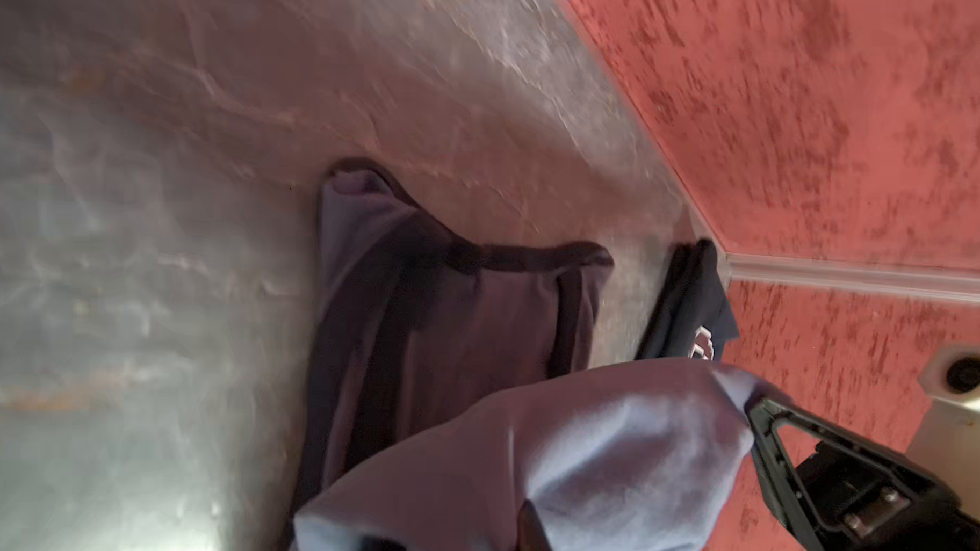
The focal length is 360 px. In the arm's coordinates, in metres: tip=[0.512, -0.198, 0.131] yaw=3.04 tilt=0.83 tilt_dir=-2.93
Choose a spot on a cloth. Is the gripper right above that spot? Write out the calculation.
Cloth: at (693, 327)
Going straight down, the gripper lands at: (331, 389)
Gap right in the picture: about 0.398 m
Gap up in the picture: about -0.046 m (measured in the arm's xy plane; from this camera angle, the point appears above the landing spot)
Picture right, in the arm's axes = (cos(yaw), sin(yaw)) = (cos(3.04), sin(3.04)) = (-0.995, 0.101)
Picture up, in the arm's axes = (-sin(yaw), cos(yaw)) = (-0.101, -0.995)
Move = gap right * picture right + gap up * picture up = 0.398 * (-0.995, 0.101) + (-0.046) * (-0.101, -0.995) = (-0.391, 0.086) m
Goal = tip + move = (0.512, -0.198) + (-0.391, 0.086) = (0.121, -0.112) m
Distance to move = sqrt((-0.391)^2 + 0.086^2) = 0.400 m
Lined up (within 0.02 m)? 0.400 >= 0.02, so no
